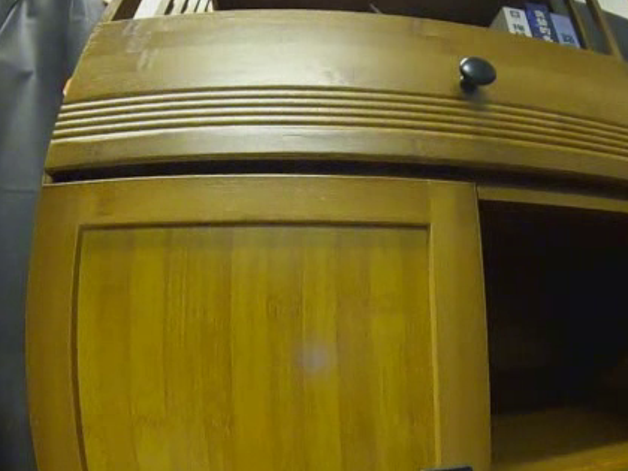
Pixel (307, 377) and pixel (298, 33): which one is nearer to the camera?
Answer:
pixel (307, 377)
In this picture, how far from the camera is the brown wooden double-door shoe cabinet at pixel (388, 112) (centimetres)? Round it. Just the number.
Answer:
29
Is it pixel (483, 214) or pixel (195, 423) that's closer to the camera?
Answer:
pixel (195, 423)
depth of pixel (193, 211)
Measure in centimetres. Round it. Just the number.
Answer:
27
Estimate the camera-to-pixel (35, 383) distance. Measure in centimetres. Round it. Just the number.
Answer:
22
